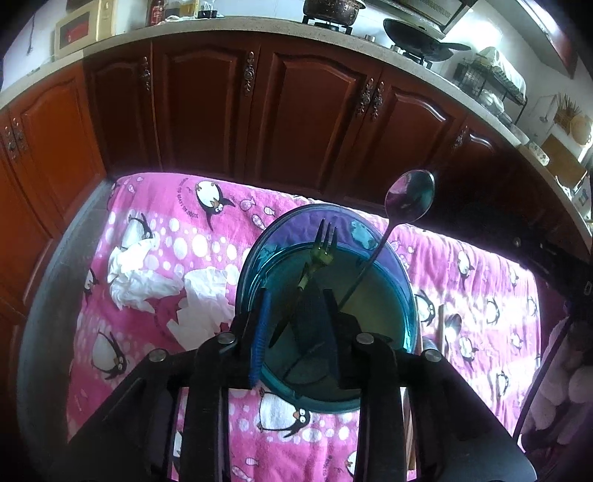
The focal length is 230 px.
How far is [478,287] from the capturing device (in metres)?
0.295

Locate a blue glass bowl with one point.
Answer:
[256, 259]

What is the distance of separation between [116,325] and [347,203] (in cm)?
100.9

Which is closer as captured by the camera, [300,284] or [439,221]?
[300,284]

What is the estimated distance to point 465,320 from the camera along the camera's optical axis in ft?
0.903

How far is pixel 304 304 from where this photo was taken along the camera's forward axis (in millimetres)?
143

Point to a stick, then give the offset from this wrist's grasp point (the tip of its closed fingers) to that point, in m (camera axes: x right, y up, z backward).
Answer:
(441,325), offset (0.214, -0.084, -0.134)

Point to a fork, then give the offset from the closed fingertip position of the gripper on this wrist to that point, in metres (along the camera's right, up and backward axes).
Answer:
(323, 244), offset (0.020, 0.034, -0.017)

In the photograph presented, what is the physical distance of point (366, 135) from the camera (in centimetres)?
76.1

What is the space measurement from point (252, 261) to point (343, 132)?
79.3cm

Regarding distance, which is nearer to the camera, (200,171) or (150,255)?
(150,255)

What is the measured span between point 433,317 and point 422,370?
0.270m

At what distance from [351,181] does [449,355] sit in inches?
32.21

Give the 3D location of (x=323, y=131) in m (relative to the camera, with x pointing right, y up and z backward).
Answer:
(0.110, 0.409, -0.767)

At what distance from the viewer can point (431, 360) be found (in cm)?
6.2

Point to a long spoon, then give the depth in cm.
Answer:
(410, 194), 12.4 cm

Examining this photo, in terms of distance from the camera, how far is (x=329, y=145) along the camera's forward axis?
2.665ft

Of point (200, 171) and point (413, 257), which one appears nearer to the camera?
point (413, 257)

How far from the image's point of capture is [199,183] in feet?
0.852

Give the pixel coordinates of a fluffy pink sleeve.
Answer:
(571, 389)

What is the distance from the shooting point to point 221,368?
6.3 centimetres

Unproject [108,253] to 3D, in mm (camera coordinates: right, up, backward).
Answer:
(-239, -14, -223)

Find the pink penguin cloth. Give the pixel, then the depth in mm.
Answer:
(156,207), 240 mm
